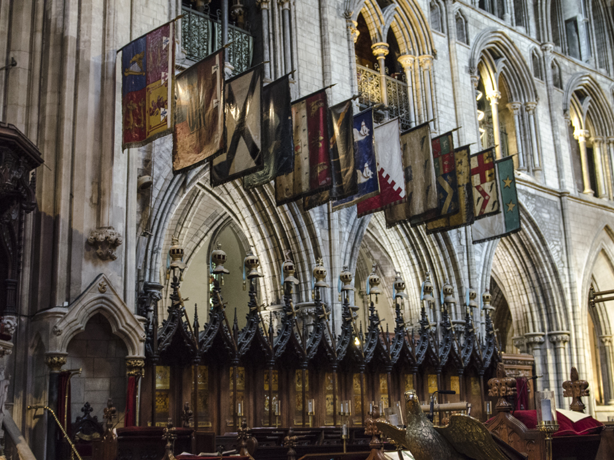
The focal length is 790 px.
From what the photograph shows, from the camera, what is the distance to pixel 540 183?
21933 mm

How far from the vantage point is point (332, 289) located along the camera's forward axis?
51.6 ft

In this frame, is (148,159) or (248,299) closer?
(148,159)

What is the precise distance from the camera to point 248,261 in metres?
13.0

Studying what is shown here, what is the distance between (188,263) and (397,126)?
8.42 m

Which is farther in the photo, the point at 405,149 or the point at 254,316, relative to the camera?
the point at 405,149

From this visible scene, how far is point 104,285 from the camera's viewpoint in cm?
1021

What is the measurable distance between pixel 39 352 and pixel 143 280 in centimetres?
300

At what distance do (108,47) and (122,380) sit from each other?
15.4ft

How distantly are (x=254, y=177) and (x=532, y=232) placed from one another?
11.2 meters

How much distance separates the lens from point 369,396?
14713 mm

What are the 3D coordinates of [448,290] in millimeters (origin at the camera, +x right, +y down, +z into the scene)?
(3074, 1322, 17099)

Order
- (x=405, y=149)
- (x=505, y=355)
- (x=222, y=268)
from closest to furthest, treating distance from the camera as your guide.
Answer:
1. (x=222, y=268)
2. (x=405, y=149)
3. (x=505, y=355)

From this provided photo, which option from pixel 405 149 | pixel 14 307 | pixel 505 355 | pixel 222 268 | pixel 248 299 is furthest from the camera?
pixel 248 299

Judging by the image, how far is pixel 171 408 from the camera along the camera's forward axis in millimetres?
11747

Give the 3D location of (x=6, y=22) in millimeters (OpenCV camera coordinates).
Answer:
(-4322, -2996, 11344)

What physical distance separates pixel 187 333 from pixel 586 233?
15.4 m

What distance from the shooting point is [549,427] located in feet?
19.7

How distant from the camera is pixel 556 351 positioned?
70.7ft

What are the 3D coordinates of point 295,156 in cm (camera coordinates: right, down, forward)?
(-20, -124, 1330)

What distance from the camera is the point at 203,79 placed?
11201mm

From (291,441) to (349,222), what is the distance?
8.04 meters

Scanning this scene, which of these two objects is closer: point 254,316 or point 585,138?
point 254,316
